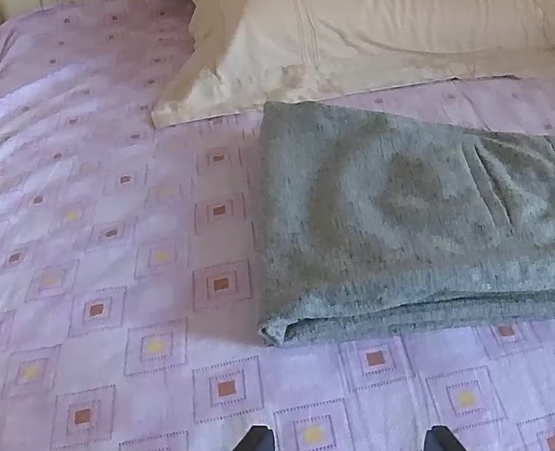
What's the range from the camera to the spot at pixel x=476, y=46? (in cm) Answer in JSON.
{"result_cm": 60.2}
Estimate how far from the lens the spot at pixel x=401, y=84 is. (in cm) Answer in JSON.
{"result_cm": 56.6}
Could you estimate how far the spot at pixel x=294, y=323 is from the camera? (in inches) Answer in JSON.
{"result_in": 11.7}
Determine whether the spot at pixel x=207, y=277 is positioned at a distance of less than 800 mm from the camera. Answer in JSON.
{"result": true}
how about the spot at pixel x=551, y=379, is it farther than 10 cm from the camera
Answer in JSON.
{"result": true}
